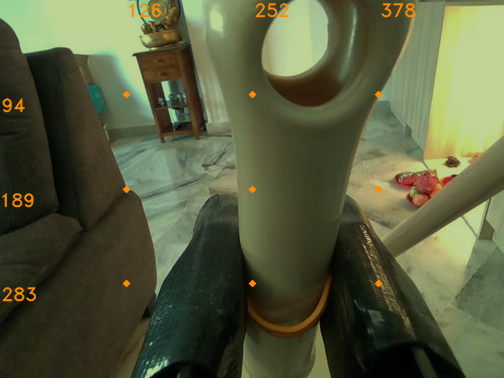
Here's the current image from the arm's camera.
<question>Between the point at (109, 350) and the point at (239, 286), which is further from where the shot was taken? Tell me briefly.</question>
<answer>Looks like the point at (109, 350).</answer>
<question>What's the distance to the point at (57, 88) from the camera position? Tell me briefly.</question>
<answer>It's about 73.7 cm away.</answer>
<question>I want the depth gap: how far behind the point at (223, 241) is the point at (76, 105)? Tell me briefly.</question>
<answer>69.1 cm, approximately.</answer>
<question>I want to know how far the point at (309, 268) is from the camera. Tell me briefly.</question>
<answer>Somewhere near 6.5 cm.</answer>
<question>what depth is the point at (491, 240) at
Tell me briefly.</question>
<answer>115.5 cm or so.</answer>
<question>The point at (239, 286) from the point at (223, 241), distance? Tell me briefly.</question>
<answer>It comes to 1.1 cm.</answer>
